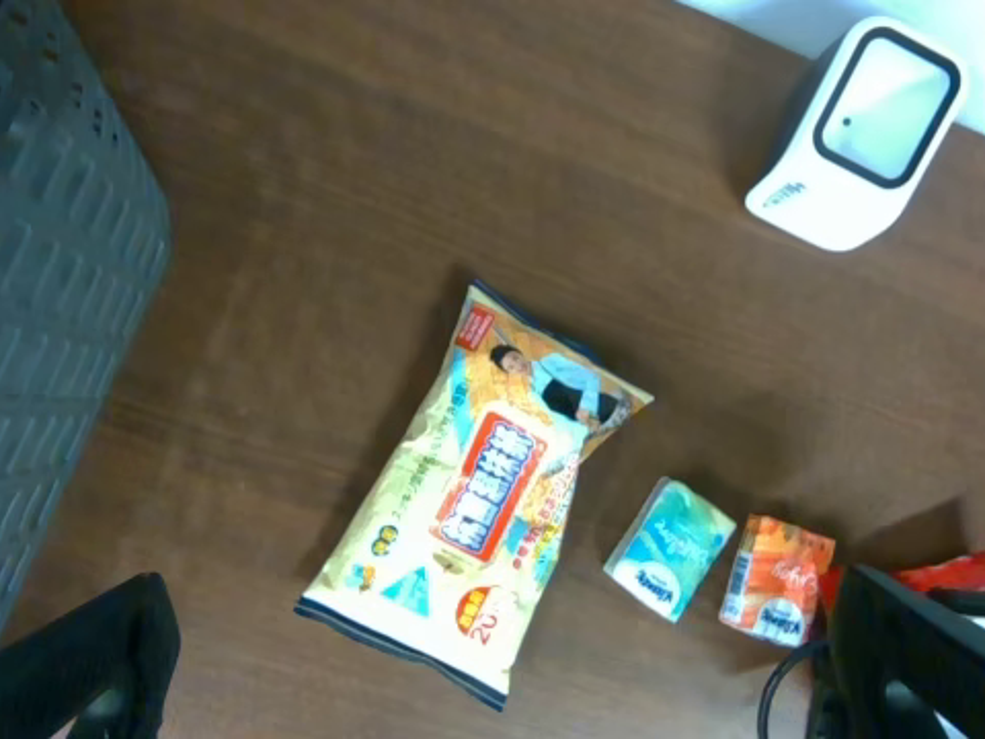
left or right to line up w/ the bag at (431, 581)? Left.
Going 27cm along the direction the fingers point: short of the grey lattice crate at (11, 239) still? No.
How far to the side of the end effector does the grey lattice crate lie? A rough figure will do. Left by 17cm.
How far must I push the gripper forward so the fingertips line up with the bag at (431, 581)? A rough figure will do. 23cm.
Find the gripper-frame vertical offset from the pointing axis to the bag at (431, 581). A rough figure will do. Down by 21cm.
